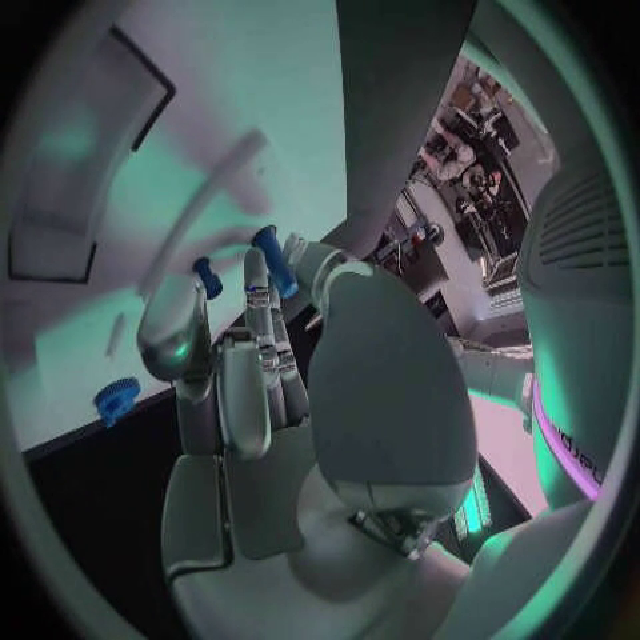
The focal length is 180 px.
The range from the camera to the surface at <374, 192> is 8.0 inches.
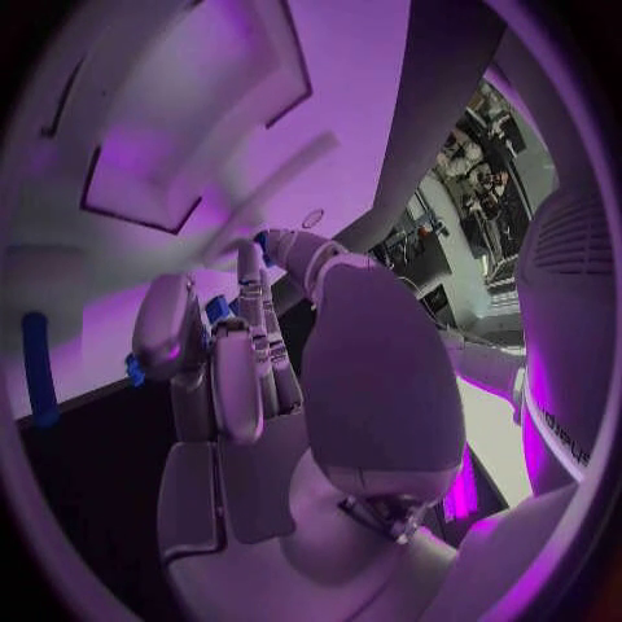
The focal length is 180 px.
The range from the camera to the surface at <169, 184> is 1.6 inches.
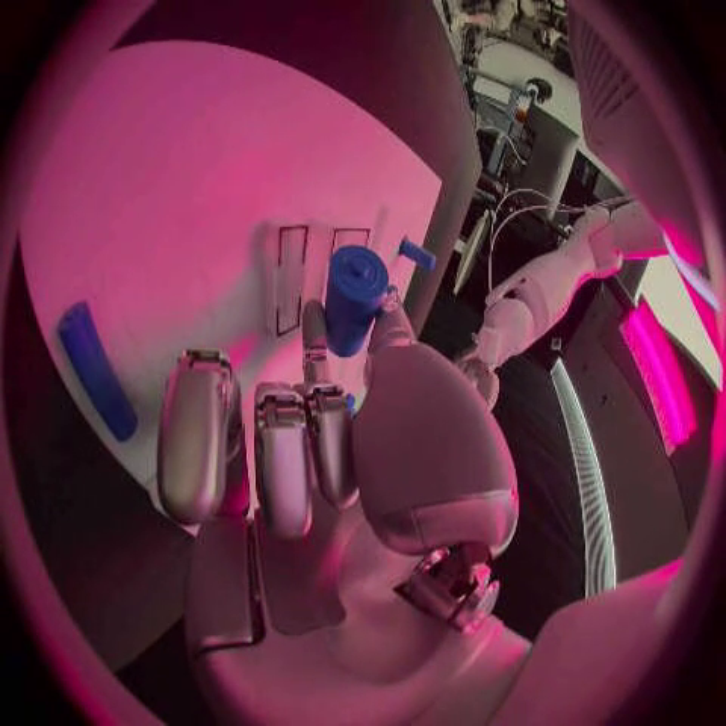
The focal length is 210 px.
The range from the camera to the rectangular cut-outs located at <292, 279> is 4.4 inches.
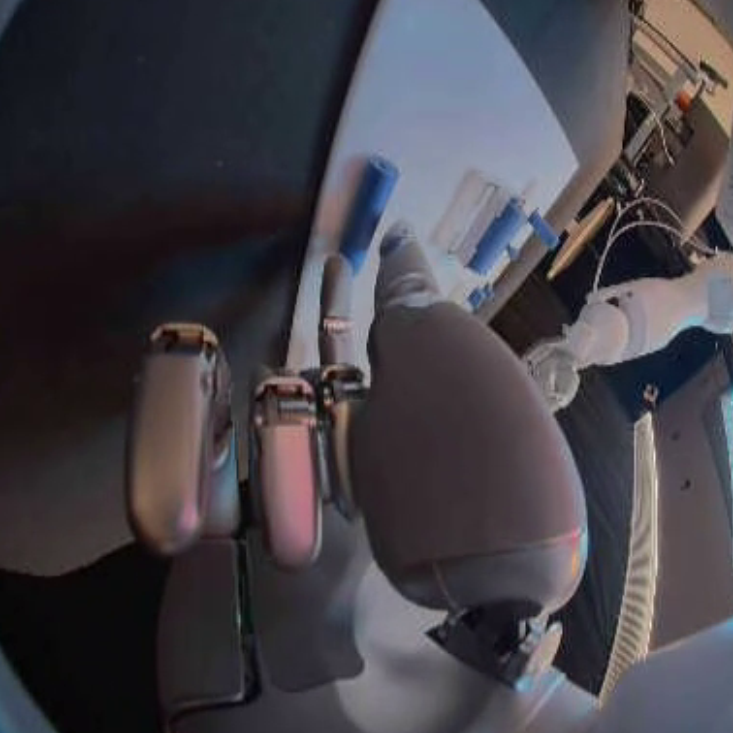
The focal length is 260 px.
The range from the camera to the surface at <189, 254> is 3.5 inches.
